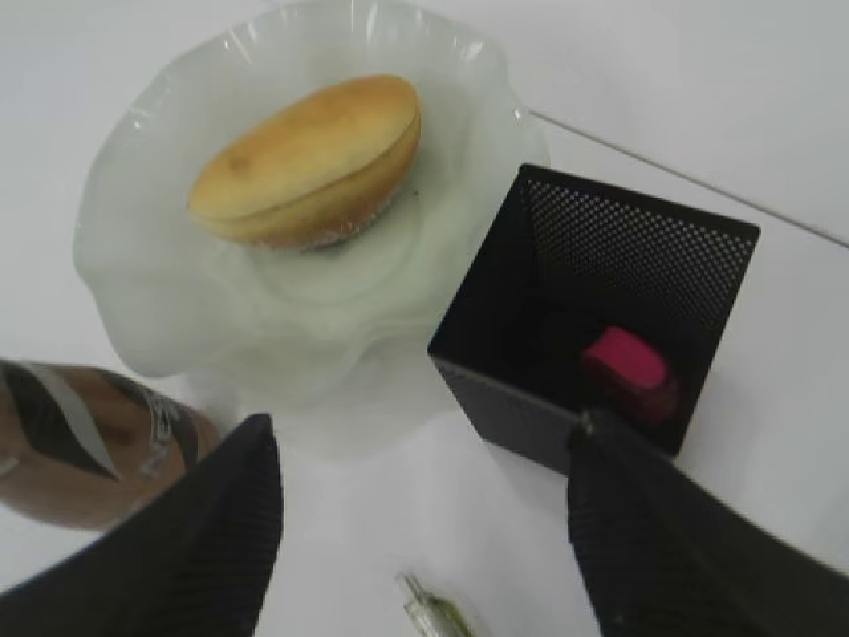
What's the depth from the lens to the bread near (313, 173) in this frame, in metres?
The bread near (313, 173) sits 0.291 m from the camera.
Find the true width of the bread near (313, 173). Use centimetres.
The estimated width of the bread near (313, 173) is 6.5 cm.
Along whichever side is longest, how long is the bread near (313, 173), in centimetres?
Tip to tip, the bread near (313, 173) measures about 11.0 cm.
